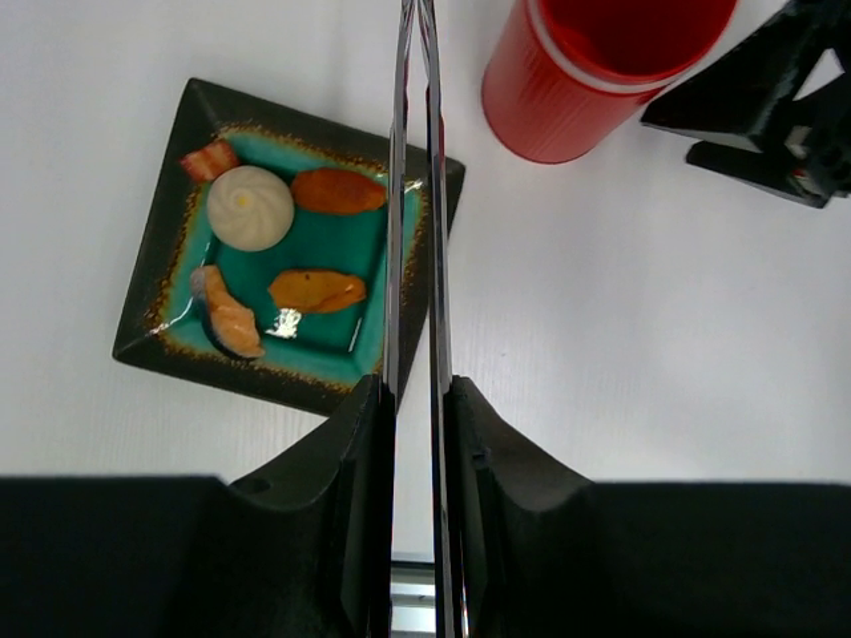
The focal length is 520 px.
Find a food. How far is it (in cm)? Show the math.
Pixel: (335, 192)
Opposite edges: (293, 192), (384, 192)
Size in the image = 384 - 293 = 91 px
True size ≈ 6.6 cm
Distance = focal length × true size / size in the image = 520 × 6.6 / 91 = 37.7 cm
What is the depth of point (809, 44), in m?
0.24
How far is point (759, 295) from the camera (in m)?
0.42
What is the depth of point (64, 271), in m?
0.38
